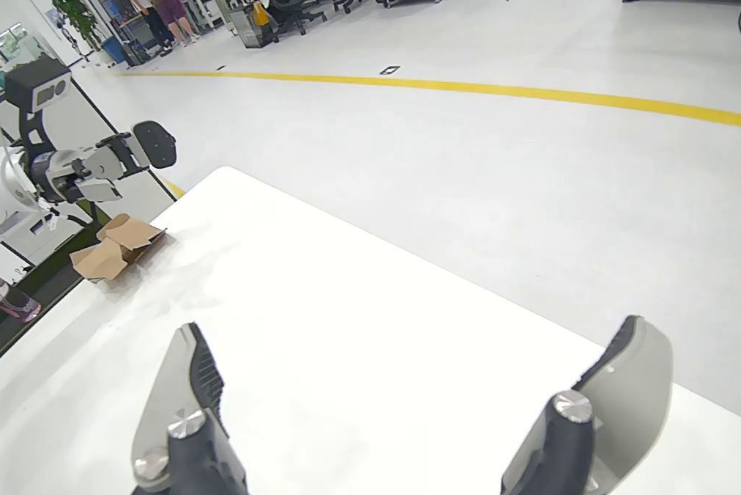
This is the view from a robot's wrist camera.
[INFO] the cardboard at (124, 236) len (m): 0.133
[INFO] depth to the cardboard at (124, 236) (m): 0.588
